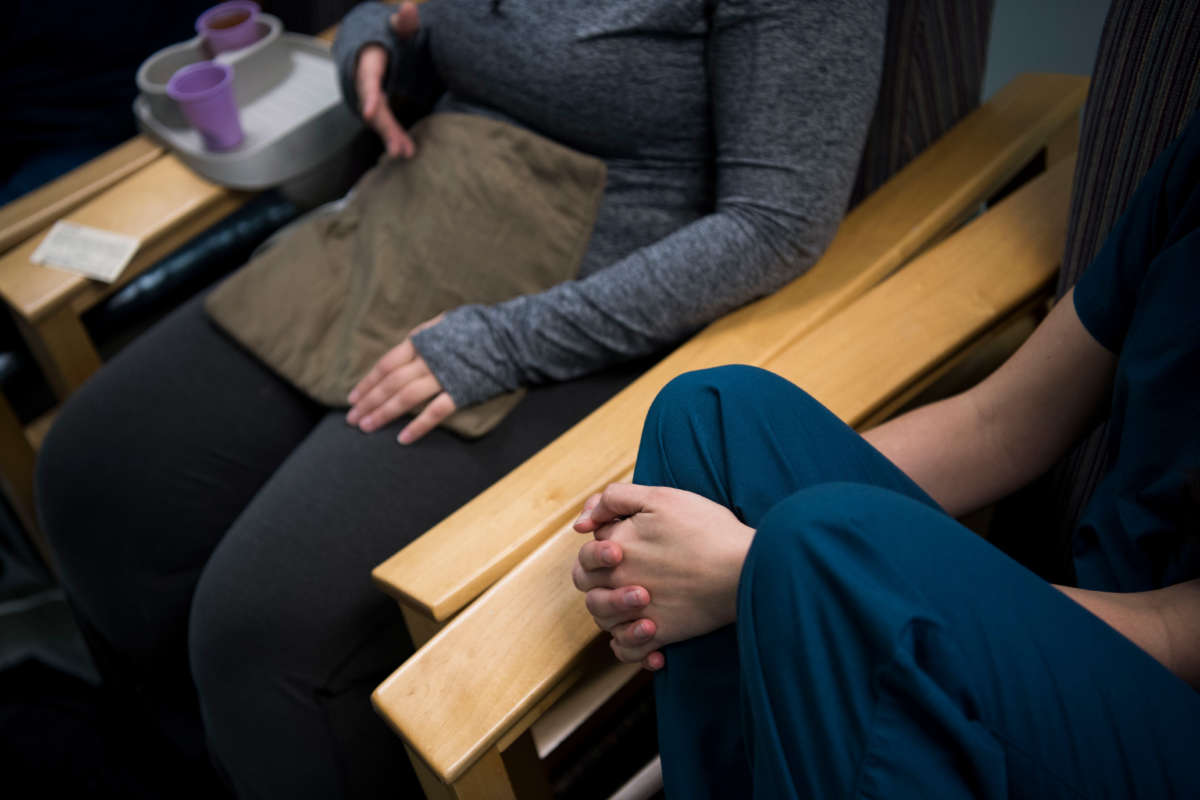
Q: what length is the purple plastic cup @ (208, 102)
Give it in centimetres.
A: That's around 8.6 centimetres.
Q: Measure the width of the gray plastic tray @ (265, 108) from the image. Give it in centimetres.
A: Close to 21.8 centimetres.
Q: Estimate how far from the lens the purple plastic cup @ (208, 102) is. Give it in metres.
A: About 1.177 metres.
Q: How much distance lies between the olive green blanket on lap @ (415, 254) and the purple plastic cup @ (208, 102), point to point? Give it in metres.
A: It's about 0.261 metres.
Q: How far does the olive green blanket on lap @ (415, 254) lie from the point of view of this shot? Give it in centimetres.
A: Looks like 108.7 centimetres.
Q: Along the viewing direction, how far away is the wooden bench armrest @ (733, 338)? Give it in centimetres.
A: 96.0 centimetres.
